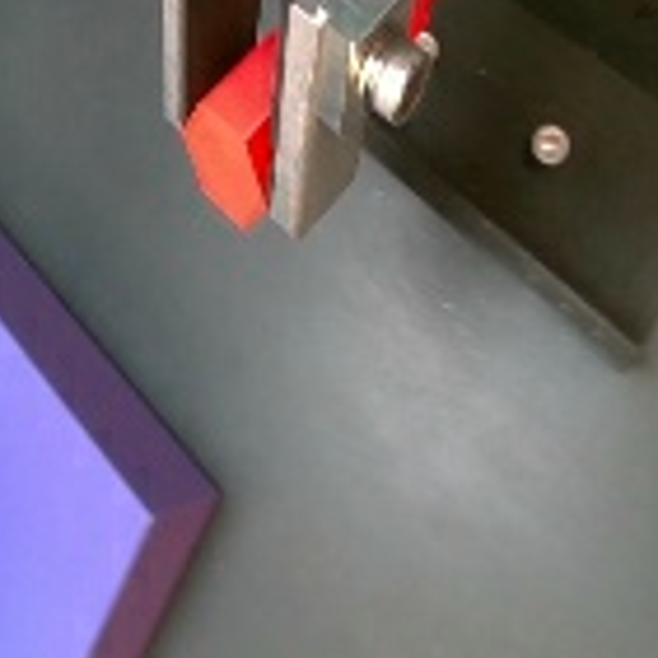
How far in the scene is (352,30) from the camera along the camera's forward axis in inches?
4.60

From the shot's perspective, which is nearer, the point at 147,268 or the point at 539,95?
the point at 539,95

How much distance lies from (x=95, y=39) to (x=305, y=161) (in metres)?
0.230

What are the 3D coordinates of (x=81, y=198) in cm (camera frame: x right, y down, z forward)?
(-11.5, -4.6, 32.7)

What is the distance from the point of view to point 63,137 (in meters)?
0.331

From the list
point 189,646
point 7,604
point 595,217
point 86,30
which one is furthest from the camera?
point 86,30

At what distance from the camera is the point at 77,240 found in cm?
32.8

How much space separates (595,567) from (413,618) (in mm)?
62

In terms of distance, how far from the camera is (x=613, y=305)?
9.69 inches

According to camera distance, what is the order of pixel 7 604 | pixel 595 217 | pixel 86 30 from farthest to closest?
pixel 86 30 → pixel 7 604 → pixel 595 217

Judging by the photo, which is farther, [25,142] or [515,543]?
[25,142]

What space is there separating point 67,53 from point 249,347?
14.3cm

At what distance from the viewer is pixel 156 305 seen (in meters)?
0.312

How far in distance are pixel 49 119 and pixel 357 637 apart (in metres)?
0.224

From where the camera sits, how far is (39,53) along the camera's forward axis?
1.107 feet

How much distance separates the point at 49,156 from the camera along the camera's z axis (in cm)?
33.4

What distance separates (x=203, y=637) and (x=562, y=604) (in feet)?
0.453

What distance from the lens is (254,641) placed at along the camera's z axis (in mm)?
294

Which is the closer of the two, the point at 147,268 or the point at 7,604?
the point at 7,604

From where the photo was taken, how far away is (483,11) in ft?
0.851

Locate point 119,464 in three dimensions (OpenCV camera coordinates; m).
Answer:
(-0.076, 0.037, 0.258)

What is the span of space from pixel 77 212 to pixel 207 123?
0.201 meters

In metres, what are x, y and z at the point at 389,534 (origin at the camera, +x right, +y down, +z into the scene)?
(0.021, 0.056, 0.276)
